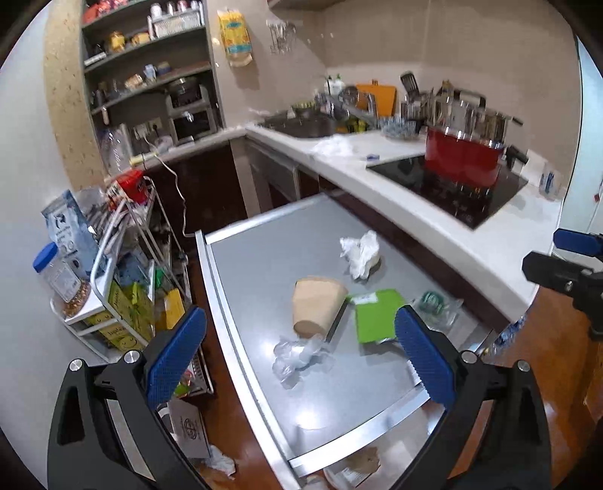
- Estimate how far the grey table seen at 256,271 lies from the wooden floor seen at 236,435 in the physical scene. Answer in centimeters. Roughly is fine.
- 81 cm
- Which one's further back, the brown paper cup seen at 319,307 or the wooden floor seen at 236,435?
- the wooden floor
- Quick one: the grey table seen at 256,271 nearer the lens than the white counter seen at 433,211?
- no
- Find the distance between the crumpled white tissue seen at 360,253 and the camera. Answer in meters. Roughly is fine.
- 0.42 m
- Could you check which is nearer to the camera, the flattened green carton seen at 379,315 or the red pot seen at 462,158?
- the flattened green carton
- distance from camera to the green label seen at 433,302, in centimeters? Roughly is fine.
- 31 cm
